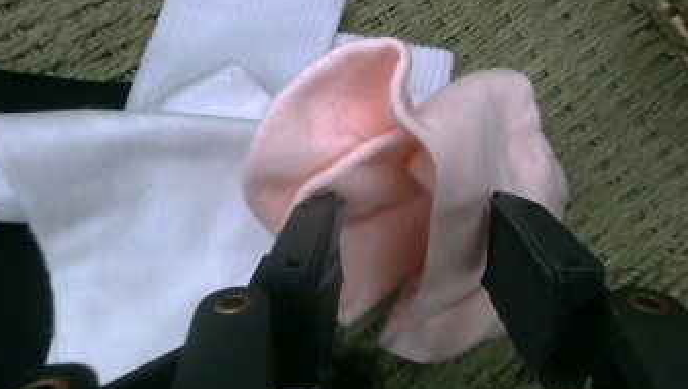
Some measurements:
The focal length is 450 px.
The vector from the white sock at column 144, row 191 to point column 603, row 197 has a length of 17.9 cm.
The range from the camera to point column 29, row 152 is 10.7 cm.
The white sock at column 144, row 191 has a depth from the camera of 12.8 cm.
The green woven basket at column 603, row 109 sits 19.2 cm from the camera.
